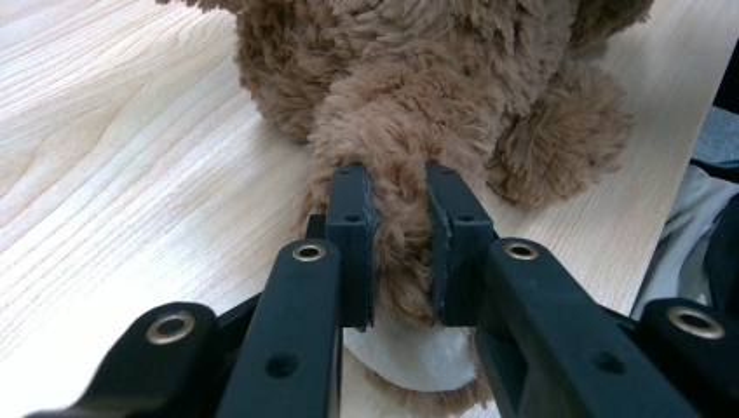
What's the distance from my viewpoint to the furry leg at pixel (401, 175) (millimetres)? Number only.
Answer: 103
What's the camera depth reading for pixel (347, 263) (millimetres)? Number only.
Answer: 83
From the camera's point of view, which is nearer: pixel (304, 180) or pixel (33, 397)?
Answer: pixel (33, 397)
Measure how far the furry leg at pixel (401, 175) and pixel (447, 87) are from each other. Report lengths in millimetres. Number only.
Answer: 38
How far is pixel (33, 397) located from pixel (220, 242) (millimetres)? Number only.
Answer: 78
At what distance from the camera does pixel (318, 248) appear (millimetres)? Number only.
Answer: 78
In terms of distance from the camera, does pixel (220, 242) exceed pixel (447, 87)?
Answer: yes
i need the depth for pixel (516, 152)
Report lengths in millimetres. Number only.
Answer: 169
